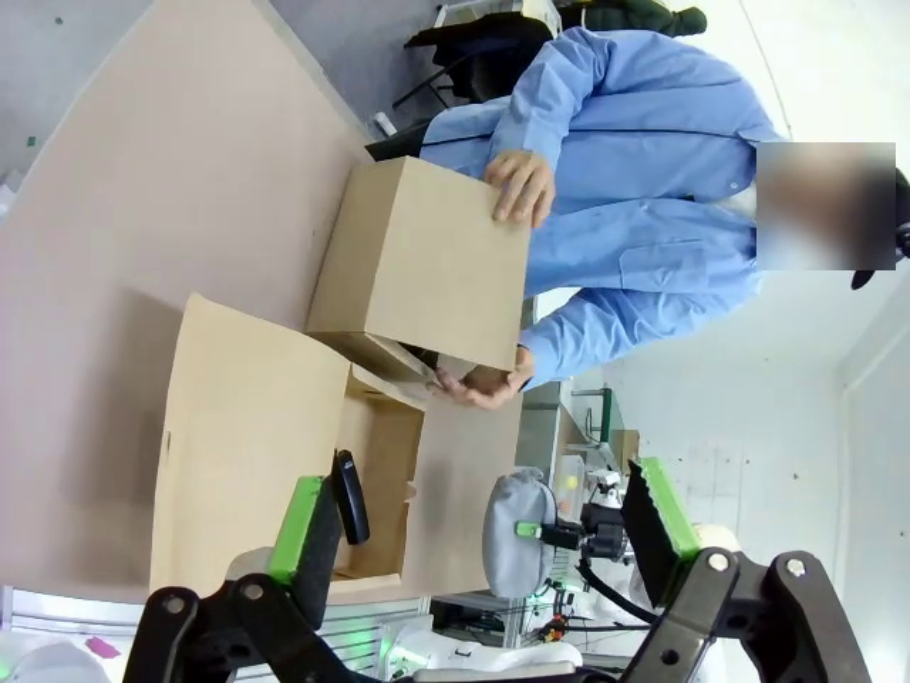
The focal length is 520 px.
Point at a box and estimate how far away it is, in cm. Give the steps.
Location: (421, 269)
Edges: (328, 248), (520, 300)
Size in pixels = sqrt((520 - 328)^2 + (300 - 248)^2) = 199 px
Real size ≈ 26.0 cm
Distance = focal length * real size / size in pixels = 520 * 26.0 / 199 = 67.9 cm
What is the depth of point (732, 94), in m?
0.650
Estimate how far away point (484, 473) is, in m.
1.094
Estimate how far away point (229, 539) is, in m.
0.367
